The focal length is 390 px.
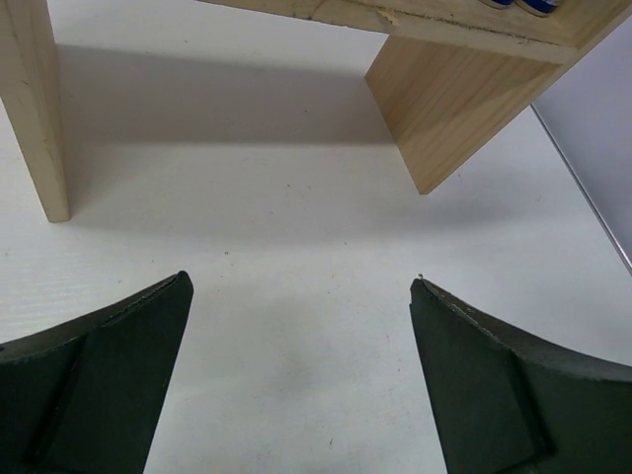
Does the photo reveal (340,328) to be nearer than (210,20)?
Yes

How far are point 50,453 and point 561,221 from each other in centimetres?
65.2

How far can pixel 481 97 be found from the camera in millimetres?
383

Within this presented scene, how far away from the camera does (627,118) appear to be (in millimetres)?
641

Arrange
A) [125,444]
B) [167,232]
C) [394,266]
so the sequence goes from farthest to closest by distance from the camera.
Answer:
[394,266] > [167,232] > [125,444]

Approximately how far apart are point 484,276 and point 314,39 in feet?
1.279

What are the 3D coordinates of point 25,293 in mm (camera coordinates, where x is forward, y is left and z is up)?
(271, 205, -38)

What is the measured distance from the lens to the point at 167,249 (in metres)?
0.324

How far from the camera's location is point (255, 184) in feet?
1.275

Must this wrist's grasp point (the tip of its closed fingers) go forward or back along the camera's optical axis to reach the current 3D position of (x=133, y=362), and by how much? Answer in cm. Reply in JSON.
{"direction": "back", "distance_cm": 4.5}

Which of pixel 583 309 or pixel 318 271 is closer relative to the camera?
pixel 318 271

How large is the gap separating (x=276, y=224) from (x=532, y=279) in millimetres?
337

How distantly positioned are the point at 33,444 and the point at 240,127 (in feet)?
1.248

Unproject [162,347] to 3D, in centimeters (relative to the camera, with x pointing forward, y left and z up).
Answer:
(12.3, 4.9, -3.4)

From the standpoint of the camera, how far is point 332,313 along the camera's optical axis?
0.356 meters

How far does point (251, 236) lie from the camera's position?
1.181 feet

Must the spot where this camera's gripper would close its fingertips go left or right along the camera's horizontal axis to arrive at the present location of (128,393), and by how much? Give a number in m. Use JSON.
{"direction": "left", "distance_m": 0.043}

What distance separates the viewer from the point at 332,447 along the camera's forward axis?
302 millimetres

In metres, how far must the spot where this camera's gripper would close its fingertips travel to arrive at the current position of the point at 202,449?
0.191

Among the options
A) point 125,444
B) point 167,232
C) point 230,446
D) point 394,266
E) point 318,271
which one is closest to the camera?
point 125,444

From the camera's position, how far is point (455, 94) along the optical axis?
41.0cm

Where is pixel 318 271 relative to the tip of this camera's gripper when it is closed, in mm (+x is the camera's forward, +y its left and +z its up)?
(222, -10, -13)

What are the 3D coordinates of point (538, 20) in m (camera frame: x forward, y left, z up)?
(0.297, -0.174, 0.170)

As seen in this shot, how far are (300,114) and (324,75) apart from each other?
0.090 metres

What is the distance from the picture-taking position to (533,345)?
0.276 feet

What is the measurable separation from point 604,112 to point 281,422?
747mm

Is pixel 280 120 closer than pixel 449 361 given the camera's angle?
No
